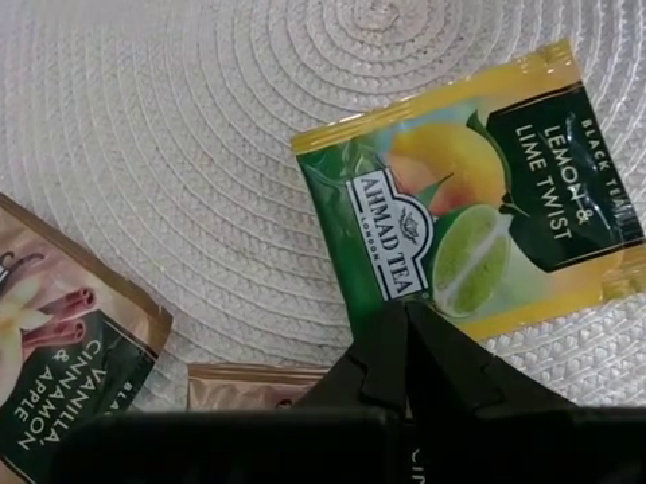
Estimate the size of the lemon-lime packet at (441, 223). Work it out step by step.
Real size ~ 7.1 cm
Edge pixels: (334, 262), (613, 162)
Size in the image = sqrt((613 - 334)**2 + (262 - 162)**2) = 296 px
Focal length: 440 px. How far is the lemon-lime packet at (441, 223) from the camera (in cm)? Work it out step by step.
Distance from the camera = focal length * real size / size in the image = 440 * 7.1 / 296 = 10.6 cm
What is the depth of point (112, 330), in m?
0.115
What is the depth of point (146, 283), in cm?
11.9
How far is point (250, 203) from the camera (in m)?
0.122
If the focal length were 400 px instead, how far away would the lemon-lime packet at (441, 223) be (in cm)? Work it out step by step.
Distance from the camera = focal length * real size / size in the image = 400 * 7.1 / 296 = 9.6 cm
